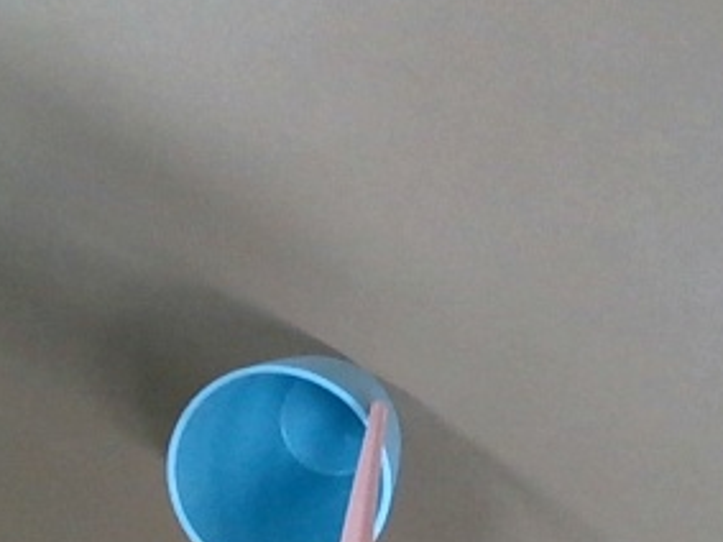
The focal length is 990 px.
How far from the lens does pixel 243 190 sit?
43.9cm

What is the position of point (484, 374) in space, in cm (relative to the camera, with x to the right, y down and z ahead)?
(5.3, 4.5, 42.5)

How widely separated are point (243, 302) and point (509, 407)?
0.411 ft

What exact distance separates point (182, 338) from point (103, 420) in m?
0.055

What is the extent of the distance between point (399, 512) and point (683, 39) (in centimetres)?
23.4

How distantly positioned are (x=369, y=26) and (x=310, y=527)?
0.688ft

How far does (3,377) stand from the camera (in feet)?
1.515

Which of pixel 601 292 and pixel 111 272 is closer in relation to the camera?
pixel 601 292

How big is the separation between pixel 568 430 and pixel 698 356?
0.207 ft

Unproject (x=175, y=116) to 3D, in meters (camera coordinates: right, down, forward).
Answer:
(-0.082, -0.067, 0.442)

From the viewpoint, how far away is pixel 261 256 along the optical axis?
0.439 meters

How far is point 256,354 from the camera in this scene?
1.447 feet

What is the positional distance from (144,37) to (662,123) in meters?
0.226

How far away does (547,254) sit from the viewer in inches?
16.46

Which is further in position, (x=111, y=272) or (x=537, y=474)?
(x=111, y=272)

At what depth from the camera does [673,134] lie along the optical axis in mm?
407

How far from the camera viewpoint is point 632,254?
0.412 metres

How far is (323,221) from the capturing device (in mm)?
433

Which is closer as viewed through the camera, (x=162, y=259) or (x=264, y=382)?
(x=264, y=382)

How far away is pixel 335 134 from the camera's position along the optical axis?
16.96 inches

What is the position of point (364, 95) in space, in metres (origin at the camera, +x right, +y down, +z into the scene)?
(0.001, -0.074, 0.428)
